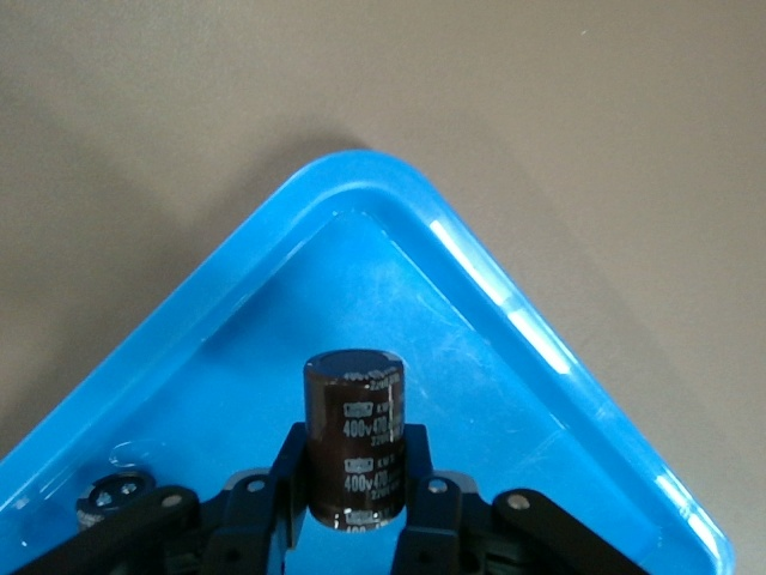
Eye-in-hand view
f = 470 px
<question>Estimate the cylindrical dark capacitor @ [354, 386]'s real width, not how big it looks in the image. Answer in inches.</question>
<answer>~1.1 inches</answer>
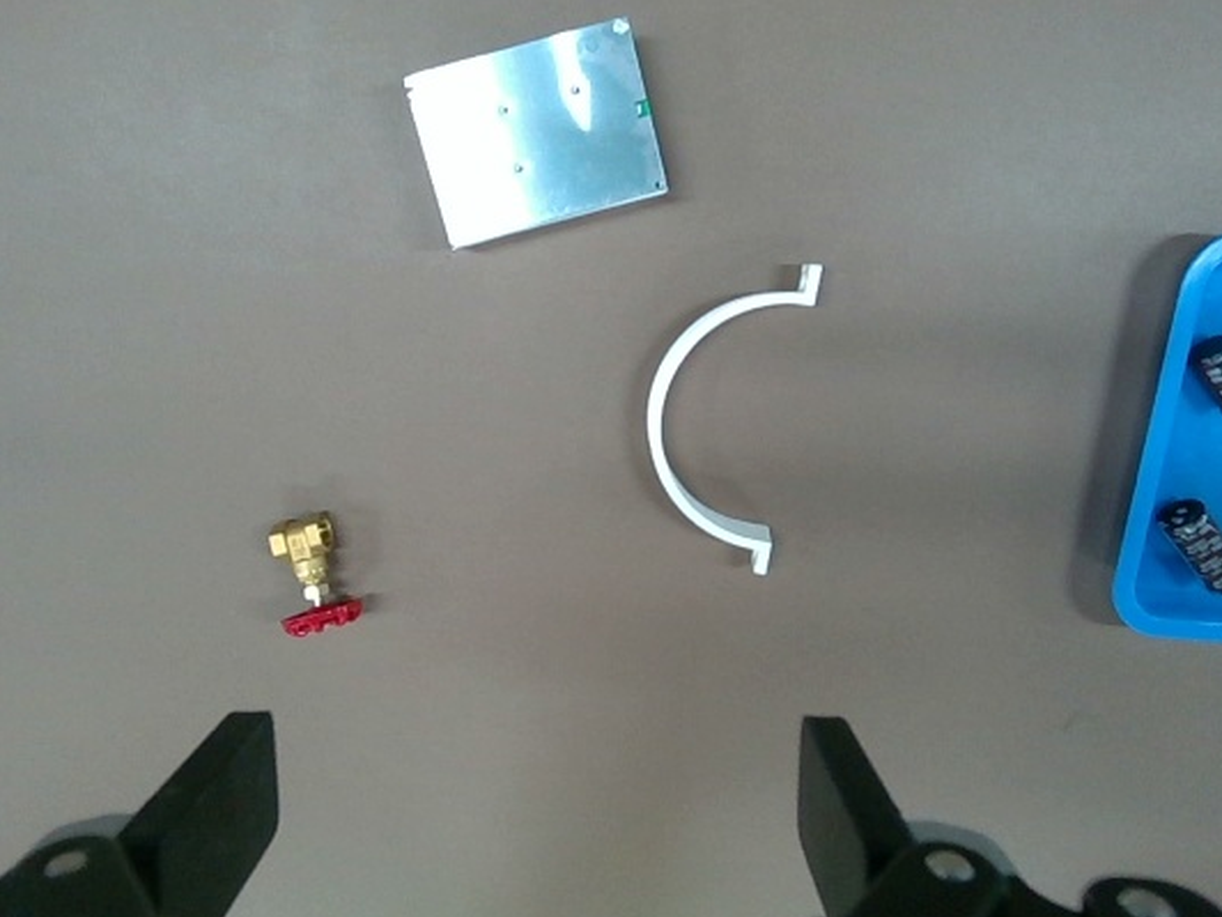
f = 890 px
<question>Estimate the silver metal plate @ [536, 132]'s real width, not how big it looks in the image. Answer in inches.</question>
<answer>~5.1 inches</answer>
